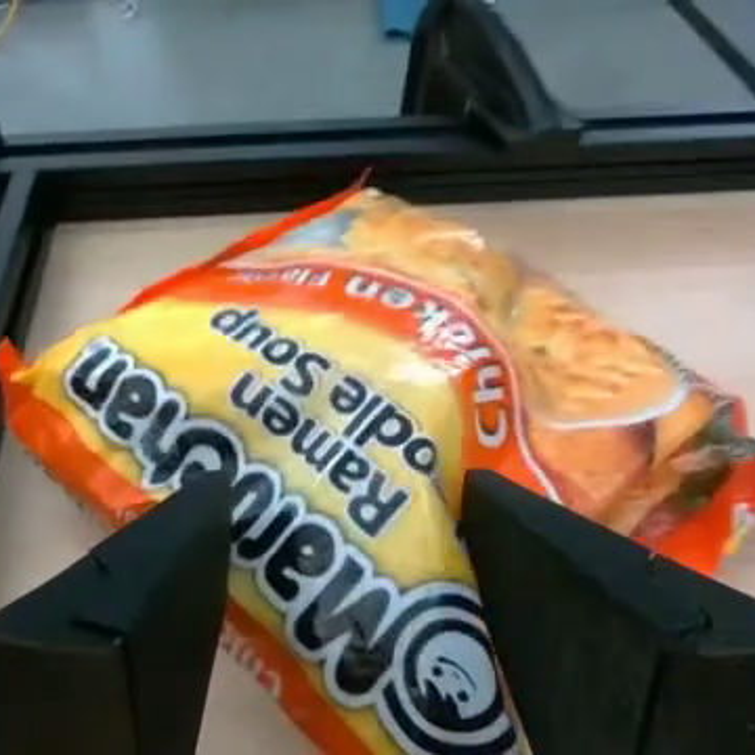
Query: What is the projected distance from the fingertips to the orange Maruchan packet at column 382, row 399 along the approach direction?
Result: Roughly 0.013 m.
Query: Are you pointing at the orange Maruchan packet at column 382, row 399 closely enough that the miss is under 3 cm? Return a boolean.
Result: true
